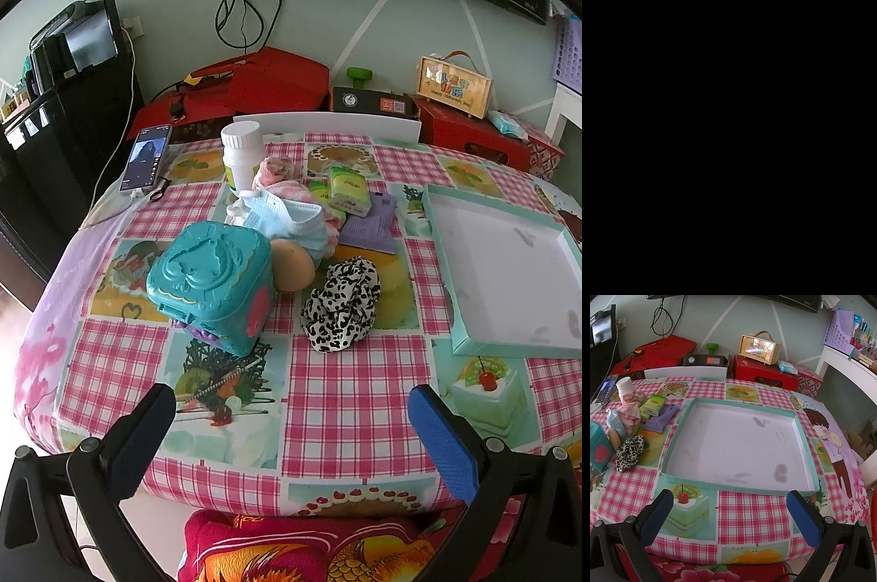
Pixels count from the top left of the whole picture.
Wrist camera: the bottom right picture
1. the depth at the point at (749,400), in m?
0.426 meters
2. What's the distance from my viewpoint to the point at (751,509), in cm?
20.2 centimeters
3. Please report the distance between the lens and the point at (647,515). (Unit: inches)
2.4 inches
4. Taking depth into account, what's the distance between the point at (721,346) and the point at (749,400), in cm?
53.8 centimeters
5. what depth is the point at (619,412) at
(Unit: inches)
9.2 inches
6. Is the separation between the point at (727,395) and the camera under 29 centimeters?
no
